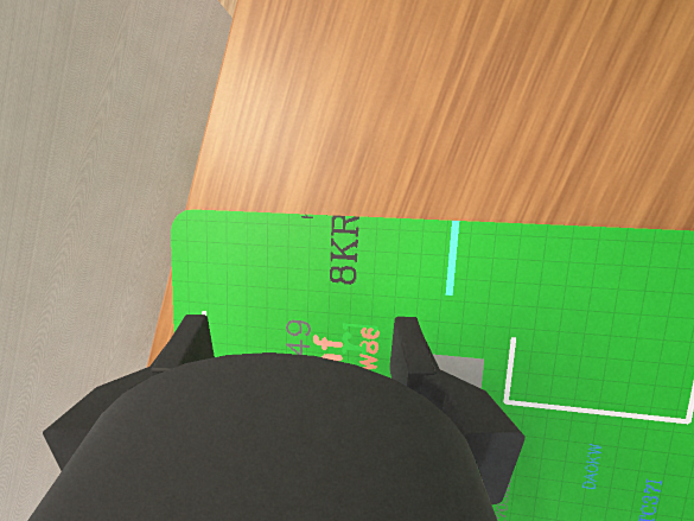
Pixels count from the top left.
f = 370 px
Input: To aim the TCP right at pixel 672,27, is that up or down in the image?
a) down
b) up
Output: b)
Input: Would the gripper have to move left or right to meet pixel 578,151?
a) right
b) left
Output: a)
Input: Based on this wrist cam shot, is pixel 572,140 left of where the TCP is now?
a) Yes
b) No
Output: b)
Input: distance left right from fingers to pixel 672,27?
a) right 17.2 centimeters
b) left 17.2 centimeters
Output: a)
Input: on the wrist cam picture how far up or down is pixel 578,151 from where the fingers aim
a) up 4.9 centimeters
b) down 4.9 centimeters
Output: a)
Input: Please tell me if, in the camera image, the end effector must shift up or down to be aimed at pixel 572,140.
a) up
b) down
Output: a)
Input: Pixel 572,140: how far in front of the fingers, along the direction the hand points?
a) 6.2 centimeters
b) 9.5 centimeters
c) 4.0 centimeters
d) 2.6 centimeters
Output: b)
